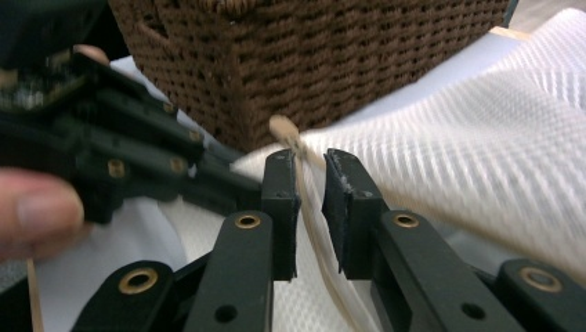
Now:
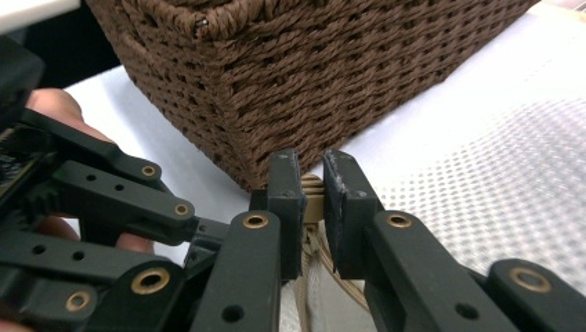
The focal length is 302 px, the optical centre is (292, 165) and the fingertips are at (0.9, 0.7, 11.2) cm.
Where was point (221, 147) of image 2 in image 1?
[223, 118]
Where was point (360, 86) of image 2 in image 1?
[343, 74]
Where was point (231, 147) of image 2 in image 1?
[232, 116]
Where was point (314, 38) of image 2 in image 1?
[307, 26]
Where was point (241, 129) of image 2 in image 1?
[243, 94]
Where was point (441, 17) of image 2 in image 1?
[413, 24]
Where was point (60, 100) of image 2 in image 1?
[101, 54]
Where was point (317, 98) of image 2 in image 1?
[307, 79]
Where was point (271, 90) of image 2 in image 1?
[270, 66]
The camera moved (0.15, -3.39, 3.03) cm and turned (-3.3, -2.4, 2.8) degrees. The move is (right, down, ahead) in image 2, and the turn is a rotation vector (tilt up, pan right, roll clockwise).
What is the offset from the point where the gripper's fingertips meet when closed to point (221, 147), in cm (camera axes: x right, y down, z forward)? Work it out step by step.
Match in image 1: (223, 118)
Lens distortion: small
Corrected for the turn = (223, 118) rotated by (3.3, 2.4, -2.8) degrees = (233, 104)
Shift in y = 104 − 147 = -43 px
Pixels from centre = 104 − 165 = -61 px
Depth = (focal length × move down − pixels from centre × move ahead) / shift = (302 × (-3.39) − (-61) × 3.03) / (-43) = (-1023.78 − (-184.83)) / (-43) = -838.95 / (-43) = 19.5 cm
Right of the camera = (x − centre x) × depth / focal length = (221 − 292) × 19.5 / 302 = -4.6 cm
Down from the camera = (y − centre y) × depth / focal length = (147 − 165) × 19.5 / 302 = -1.2 cm
Offset = (right, down, depth) − fingertips = (-4.6, -1.2, 19.5) − (0.9, 0.7, 11.2) = (-5.5, -1.9, 8.3) cm
Between the fingers? no
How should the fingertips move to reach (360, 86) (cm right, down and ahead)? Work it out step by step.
Match in image 1: (343, 74)
Lens distortion: small
Corrected for the turn = (343, 74) rotated by (3.3, 2.4, -2.8) degrees = (352, 51)
Shift in y = 51 − 86 = -35 px
Pixels from centre = 51 − 165 = -114 px
Depth = (focal length × move down − pixels from centre × move ahead) / shift = (302 × (-3.39) − (-114) × 3.03) / (-35) = (-1023.78 − (-345.42)) / (-35) = -678.36 / (-35) = 19.4 cm
Right of the camera = (x − centre x) × depth / focal length = (360 − 292) × 19.4 / 302 = 4.4 cm
Down from the camera = (y − centre y) × depth / focal length = (86 − 165) × 19.4 / 302 = -5.1 cm
Offset = (right, down, depth) − fingertips = (4.4, -5.1, 19.4) − (0.9, 0.7, 11.2) = (3.5, -5.8, 8.2) cm
Between the fingers? no
